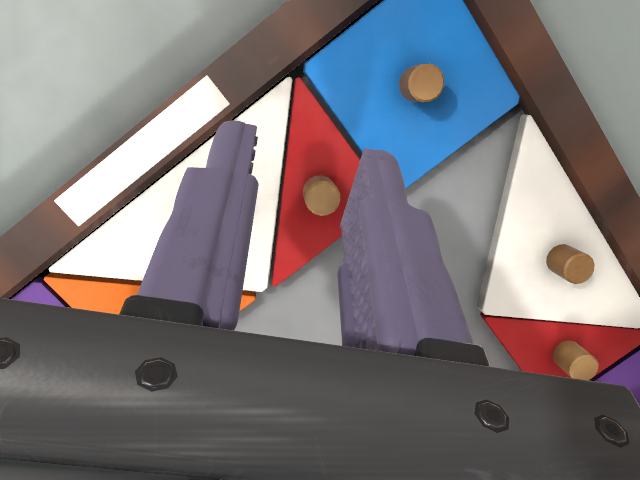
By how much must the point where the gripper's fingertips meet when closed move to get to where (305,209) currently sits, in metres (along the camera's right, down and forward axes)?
(0.000, 0.008, 0.036)

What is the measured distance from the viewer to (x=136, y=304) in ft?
0.256

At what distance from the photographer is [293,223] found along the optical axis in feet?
0.622

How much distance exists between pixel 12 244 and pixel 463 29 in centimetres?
17.7

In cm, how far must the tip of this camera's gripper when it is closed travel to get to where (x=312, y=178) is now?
3.1

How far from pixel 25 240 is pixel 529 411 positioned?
0.577 ft

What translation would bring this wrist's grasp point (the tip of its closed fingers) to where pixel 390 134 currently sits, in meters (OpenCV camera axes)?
(0.031, -0.020, 0.032)

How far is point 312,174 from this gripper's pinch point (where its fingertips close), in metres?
0.034

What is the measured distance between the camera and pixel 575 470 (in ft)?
0.205

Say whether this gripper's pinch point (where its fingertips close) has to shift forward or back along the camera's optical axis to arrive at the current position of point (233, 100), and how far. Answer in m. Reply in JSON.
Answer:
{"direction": "forward", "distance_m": 0.022}

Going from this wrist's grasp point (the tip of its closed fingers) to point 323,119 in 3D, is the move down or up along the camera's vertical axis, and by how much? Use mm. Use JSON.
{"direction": "up", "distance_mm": 24}

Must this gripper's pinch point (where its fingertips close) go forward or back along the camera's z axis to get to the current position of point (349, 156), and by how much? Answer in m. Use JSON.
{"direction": "forward", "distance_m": 0.033}

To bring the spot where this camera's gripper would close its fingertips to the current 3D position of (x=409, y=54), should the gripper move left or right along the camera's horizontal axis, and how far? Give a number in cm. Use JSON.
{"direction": "right", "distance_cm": 3.7}

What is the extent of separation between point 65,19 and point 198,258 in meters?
0.142

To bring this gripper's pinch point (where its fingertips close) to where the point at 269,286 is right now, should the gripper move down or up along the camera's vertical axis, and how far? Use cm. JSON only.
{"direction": "down", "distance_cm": 3.8}

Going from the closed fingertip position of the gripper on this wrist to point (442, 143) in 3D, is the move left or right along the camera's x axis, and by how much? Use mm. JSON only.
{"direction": "right", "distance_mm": 51}

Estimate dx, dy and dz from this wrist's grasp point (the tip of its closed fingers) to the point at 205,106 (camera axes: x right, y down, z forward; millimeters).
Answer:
(-34, -27, 21)

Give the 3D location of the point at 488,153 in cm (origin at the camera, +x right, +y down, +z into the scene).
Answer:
(6.6, -3.4, 19.6)

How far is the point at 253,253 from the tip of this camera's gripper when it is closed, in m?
0.050

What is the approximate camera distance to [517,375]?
0.240 feet
